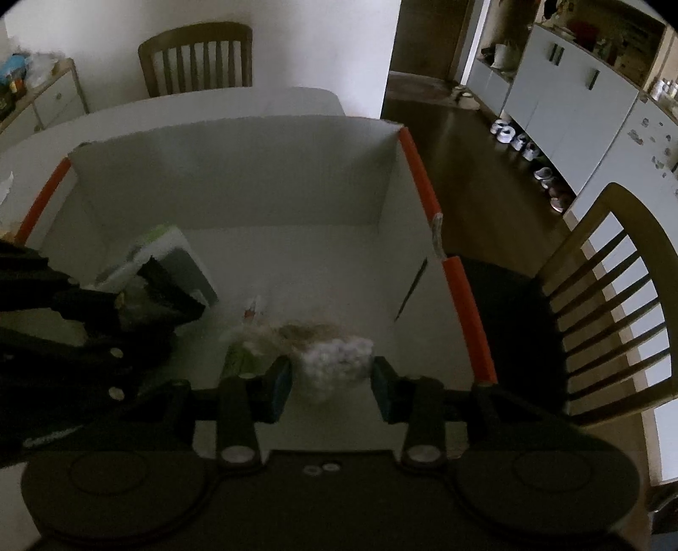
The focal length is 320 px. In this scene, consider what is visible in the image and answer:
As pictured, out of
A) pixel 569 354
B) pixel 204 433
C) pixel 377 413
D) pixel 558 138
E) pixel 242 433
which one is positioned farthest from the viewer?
pixel 558 138

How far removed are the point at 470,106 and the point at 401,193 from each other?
2.627 metres

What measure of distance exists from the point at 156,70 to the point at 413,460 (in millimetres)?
1367

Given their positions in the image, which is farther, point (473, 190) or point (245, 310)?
point (473, 190)

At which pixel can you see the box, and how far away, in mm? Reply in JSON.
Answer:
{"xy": [237, 170], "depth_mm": 227}

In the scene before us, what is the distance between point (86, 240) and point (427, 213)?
0.280 metres

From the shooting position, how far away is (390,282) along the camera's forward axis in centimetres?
24.6

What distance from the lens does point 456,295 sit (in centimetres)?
13.7

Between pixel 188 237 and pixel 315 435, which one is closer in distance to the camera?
pixel 315 435

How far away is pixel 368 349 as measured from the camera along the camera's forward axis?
14.2cm

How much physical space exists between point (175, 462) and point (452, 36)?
317.9cm

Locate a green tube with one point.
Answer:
[242, 356]

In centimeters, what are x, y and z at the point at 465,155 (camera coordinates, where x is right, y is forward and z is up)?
(83.8, 173.7, 84.7)

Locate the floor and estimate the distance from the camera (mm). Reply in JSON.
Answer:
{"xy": [322, 263], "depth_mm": 264}

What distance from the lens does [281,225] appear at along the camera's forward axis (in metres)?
0.281

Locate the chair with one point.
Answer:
(609, 297)

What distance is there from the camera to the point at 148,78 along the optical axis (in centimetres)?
84.5

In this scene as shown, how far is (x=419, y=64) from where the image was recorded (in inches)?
88.58

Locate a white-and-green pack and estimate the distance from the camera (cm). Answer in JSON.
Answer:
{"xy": [165, 254], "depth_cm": 18.3}

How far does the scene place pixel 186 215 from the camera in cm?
25.8

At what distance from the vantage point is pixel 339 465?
5.5 cm

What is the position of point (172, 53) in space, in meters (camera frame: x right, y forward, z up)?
(-0.598, 0.816, 0.882)
